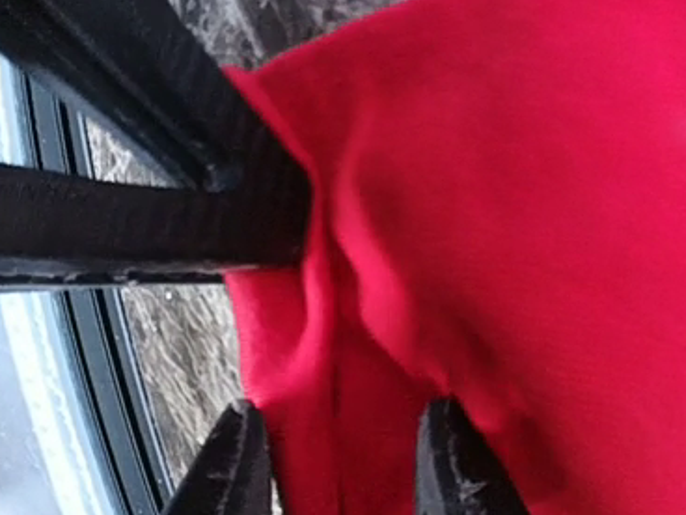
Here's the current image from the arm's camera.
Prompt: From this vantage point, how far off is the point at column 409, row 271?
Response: approx. 82 millimetres

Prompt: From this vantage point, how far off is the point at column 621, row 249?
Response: approx. 63 millimetres

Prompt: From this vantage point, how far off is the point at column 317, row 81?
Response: approx. 89 millimetres

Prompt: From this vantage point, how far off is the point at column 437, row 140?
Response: approx. 77 millimetres

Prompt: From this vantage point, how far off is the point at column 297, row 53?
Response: approx. 91 millimetres

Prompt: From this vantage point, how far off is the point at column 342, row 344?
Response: approx. 93 millimetres

